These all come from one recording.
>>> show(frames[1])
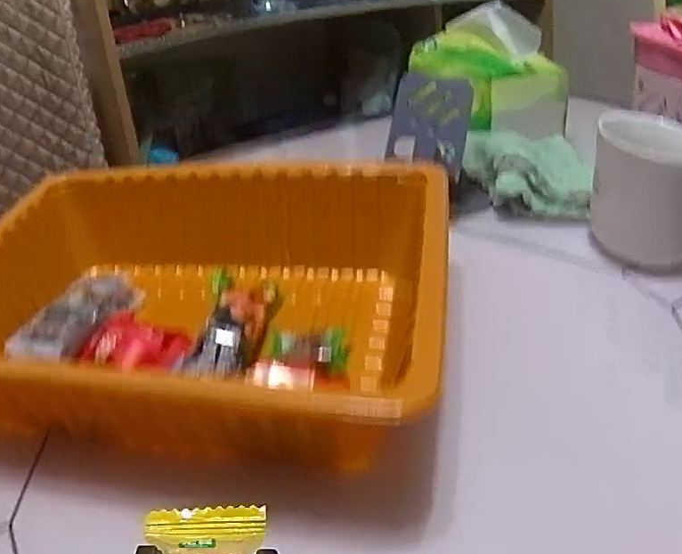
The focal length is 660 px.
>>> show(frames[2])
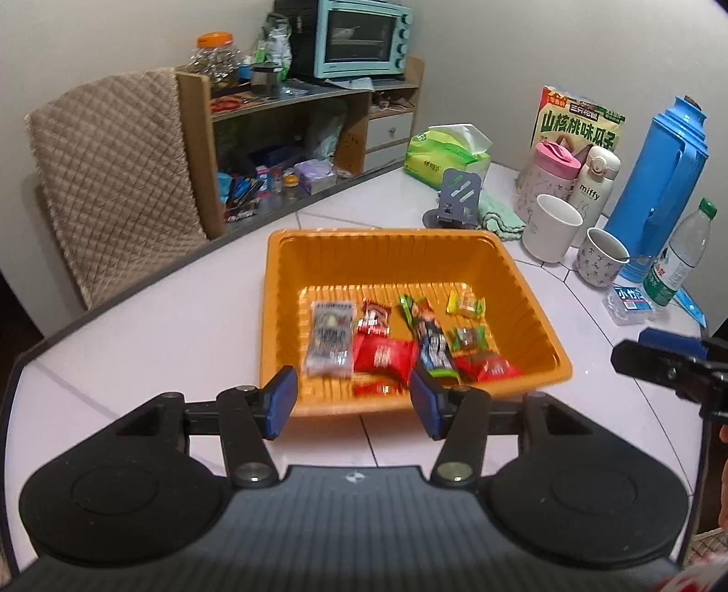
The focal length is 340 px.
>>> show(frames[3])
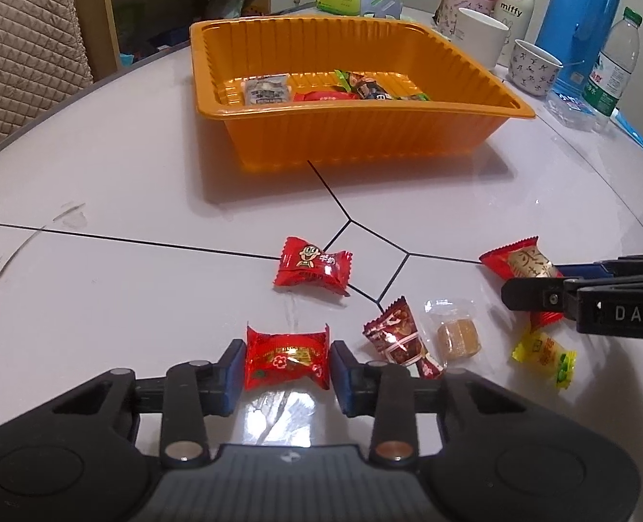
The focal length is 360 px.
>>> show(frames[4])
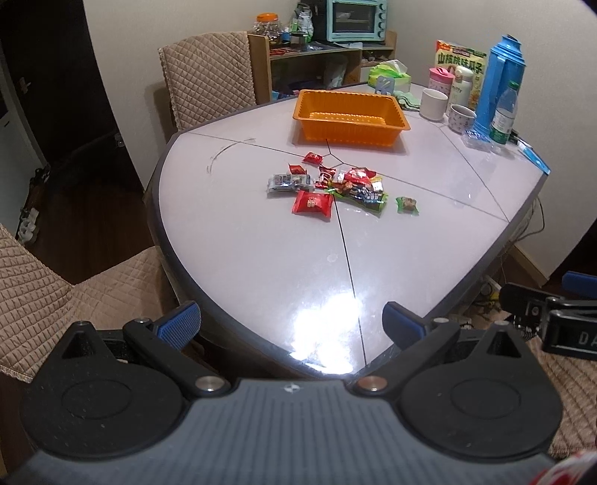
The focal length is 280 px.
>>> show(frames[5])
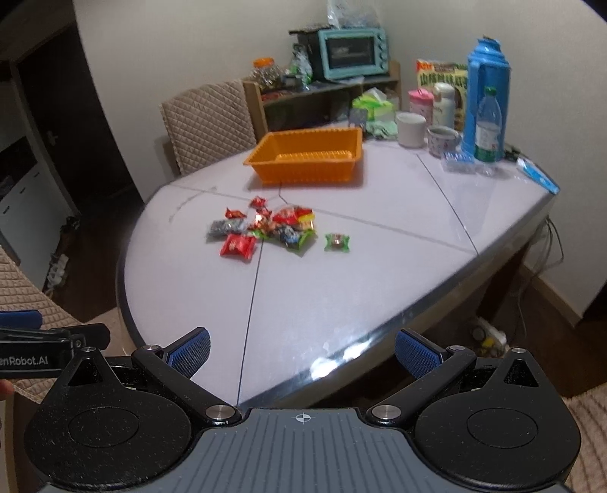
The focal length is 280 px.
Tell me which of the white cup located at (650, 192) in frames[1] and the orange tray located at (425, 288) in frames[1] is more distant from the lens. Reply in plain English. It's the white cup.
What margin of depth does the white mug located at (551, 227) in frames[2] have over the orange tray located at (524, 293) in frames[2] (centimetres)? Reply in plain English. Depth difference is 10.8 centimeters.
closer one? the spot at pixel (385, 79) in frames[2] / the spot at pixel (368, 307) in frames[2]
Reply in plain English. The spot at pixel (368, 307) in frames[2] is closest.
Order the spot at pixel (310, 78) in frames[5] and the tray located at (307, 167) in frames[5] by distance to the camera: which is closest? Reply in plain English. It looks like the tray located at (307, 167) in frames[5] is nearer.
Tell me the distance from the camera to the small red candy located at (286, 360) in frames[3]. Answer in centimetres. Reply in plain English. Around 14.9 centimeters.
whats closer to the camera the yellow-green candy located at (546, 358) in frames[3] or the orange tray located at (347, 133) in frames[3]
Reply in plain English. That's the yellow-green candy.
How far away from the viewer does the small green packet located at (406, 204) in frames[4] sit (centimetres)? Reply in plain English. I'd estimate 48.0 centimeters.
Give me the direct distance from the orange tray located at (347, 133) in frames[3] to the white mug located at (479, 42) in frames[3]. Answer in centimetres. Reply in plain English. Just about 36.7 centimeters.
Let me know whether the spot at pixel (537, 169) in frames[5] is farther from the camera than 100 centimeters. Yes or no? No
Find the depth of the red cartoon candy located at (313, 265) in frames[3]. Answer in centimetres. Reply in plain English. It's roughly 19.5 centimeters from the lens.
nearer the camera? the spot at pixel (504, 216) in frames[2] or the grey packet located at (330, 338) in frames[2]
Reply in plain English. The grey packet located at (330, 338) in frames[2] is the nearer one.
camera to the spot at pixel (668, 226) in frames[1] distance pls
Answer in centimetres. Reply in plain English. The depth is 40.6 centimeters.
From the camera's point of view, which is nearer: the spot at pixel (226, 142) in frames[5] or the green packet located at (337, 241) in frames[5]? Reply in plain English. Pretty sure it's the green packet located at (337, 241) in frames[5].
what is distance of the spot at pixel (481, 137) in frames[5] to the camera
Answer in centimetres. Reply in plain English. It's about 54.3 centimeters away.
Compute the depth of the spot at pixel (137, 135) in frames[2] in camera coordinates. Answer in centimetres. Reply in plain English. Around 68.6 centimeters.
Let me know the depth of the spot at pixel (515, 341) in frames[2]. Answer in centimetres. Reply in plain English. It's roughly 34.6 centimeters from the lens.
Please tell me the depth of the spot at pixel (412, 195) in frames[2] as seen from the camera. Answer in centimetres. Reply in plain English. That's 59.3 centimeters.
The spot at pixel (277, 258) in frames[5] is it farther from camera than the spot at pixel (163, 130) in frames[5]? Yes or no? No
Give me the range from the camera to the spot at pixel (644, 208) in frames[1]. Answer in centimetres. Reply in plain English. It's roughly 40.6 centimeters from the lens.
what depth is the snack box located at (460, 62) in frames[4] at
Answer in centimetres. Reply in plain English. Roughly 71.8 centimeters.
